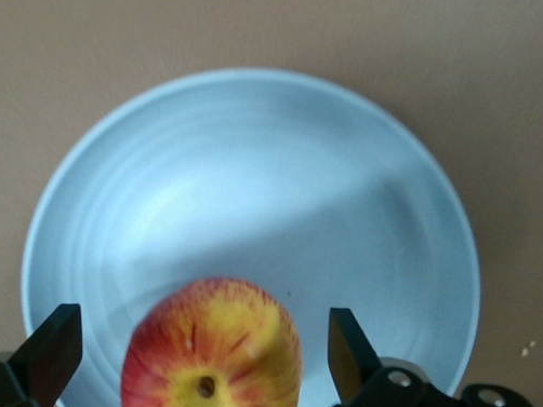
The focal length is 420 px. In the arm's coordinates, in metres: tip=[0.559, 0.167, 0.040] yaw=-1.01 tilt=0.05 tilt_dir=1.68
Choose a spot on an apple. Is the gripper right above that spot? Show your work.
Apple: at (213, 361)
Going straight down, the gripper lands at: (206, 332)
Offset right in the image ~ 0.004 m
Offset up in the image ~ -0.003 m
Image right, in the arm's axes = (cos(yaw), sin(yaw)) = (cos(-1.01), sin(-1.01)) = (0.532, -0.847)
Image up, in the arm's axes = (-sin(yaw), cos(yaw)) = (0.847, 0.532)
Move = offset right * image right + offset up * image up = 0.004 * (0.532, -0.847) + (-0.003) * (0.847, 0.532) = (0.000, -0.005) m
Goal = tip + move = (0.559, 0.167) + (0.000, -0.005) = (0.559, 0.162) m
Distance to move = sqrt(0.000**2 + (-0.005)**2) = 0.005 m
Lined up (within 0.02 m)? 0.005 < 0.02, so yes
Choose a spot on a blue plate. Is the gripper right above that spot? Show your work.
Blue plate: at (266, 177)
Going straight down, the gripper lands at: (206, 332)
Offset right in the image ~ 0.025 m
Offset up in the image ~ 0.057 m
Image right, in the arm's axes = (cos(yaw), sin(yaw)) = (cos(-1.01), sin(-1.01)) = (0.532, -0.847)
Image up, in the arm's axes = (-sin(yaw), cos(yaw)) = (0.847, 0.532)
Move = offset right * image right + offset up * image up = 0.025 * (0.532, -0.847) + 0.057 * (0.847, 0.532) = (0.062, 0.009) m
Goal = tip + move = (0.559, 0.167) + (0.062, 0.009) = (0.621, 0.176) m
Distance to move = sqrt(0.062**2 + 0.009**2) = 0.063 m
Lined up (within 0.02 m)? 0.063 >= 0.02, so no
